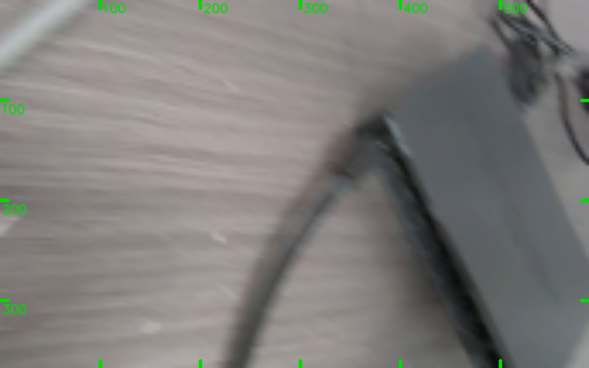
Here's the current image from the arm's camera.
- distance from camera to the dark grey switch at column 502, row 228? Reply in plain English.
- The dark grey switch at column 502, row 228 is at a depth of 24.6 cm.
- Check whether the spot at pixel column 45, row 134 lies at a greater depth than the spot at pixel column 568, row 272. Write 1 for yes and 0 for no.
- 0
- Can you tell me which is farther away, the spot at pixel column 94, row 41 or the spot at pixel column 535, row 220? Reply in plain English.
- Of the spot at pixel column 94, row 41 and the spot at pixel column 535, row 220, the camera is farther from the spot at pixel column 535, row 220.
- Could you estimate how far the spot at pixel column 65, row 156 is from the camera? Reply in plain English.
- From where the picture was taken, the spot at pixel column 65, row 156 is about 14.2 cm away.
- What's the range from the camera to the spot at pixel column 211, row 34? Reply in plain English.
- The distance from the camera to the spot at pixel column 211, row 34 is 19.3 cm.
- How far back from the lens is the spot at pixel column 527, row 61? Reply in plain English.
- Measured from the camera, the spot at pixel column 527, row 61 is 35.2 cm away.
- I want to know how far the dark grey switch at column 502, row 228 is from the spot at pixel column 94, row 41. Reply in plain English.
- The distance of the dark grey switch at column 502, row 228 from the spot at pixel column 94, row 41 is about 21.1 cm.
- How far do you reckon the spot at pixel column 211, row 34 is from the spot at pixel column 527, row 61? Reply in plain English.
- As the crow flies, the spot at pixel column 211, row 34 to the spot at pixel column 527, row 61 is 25.1 cm.
